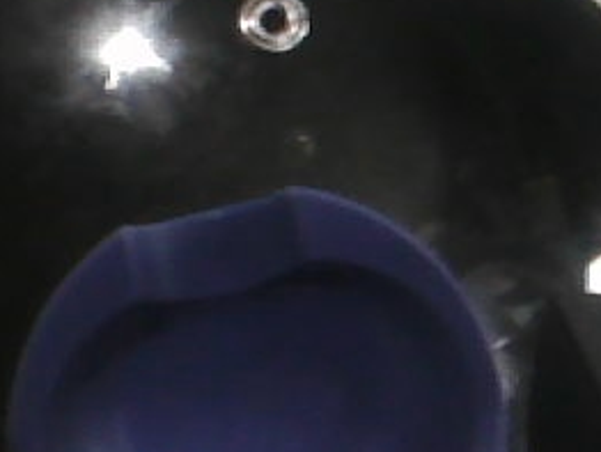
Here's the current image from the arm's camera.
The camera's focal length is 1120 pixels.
Straight-line distance, pixel (434,200) to pixel (246,161)?
A: 46 mm
B: 75 mm
A
Straight-line distance, pixel (83,333) to pixel (191,361) in mm?
15 mm
Straight-line distance, pixel (418,63) to pixel (492,237)?
A: 25 mm
B: 44 mm
B
Tell me how far into the scene pixel (83,333) sits, measured from the camera.
A: 73 mm
B: 40 mm
C: 22 mm
D: 134 mm
D
the depth at pixel (191,361)?
A: 43 mm
B: 24 mm
C: 78 mm
D: 141 mm
D
How much distance separates the camera from pixel (492,237)?
A: 264 mm
B: 167 mm
A
How far away does pixel (246,161) sit from the point where this was shot?
A: 147 mm
B: 919 mm
C: 270 mm
D: 498 mm
C
